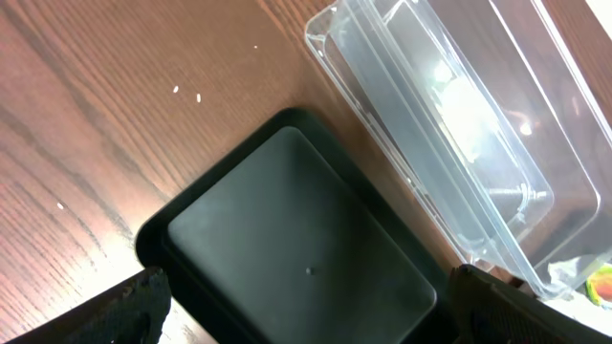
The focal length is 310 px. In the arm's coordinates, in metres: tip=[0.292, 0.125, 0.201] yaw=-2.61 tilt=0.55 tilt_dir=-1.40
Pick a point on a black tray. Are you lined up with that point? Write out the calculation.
Black tray: pixel (294, 261)
Where the gripper would land: (259, 219)
Error right in the picture ≈ 0.033 m
Error up in the picture ≈ -0.040 m
Picture right, in the arm's axes = (cos(yaw), sin(yaw)) = (cos(-2.61), sin(-2.61)) = (-0.862, -0.507)
Picture up, in the arm's axes = (-sin(yaw), cos(yaw)) = (0.507, -0.862)
Move = error right · picture right + error up · picture up = 0.033 · (-0.862, -0.507) + (-0.040) · (0.507, -0.862) = (-0.049, 0.018) m
Goal = tip + move = (0.292, 0.125) + (-0.049, 0.018) = (0.243, 0.143) m
Distance to move = √((-0.049)² + 0.018²) = 0.052 m
Lined up (within 0.02 m)? 0.052 ≥ 0.02, so no
